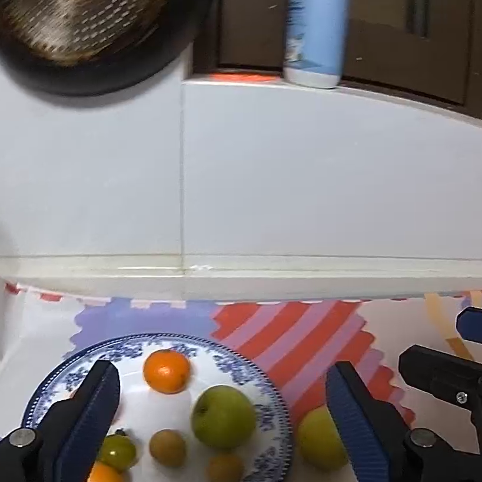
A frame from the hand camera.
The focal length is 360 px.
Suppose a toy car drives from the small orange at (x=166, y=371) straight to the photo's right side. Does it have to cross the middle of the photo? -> yes
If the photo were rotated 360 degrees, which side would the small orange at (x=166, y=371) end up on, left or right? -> left
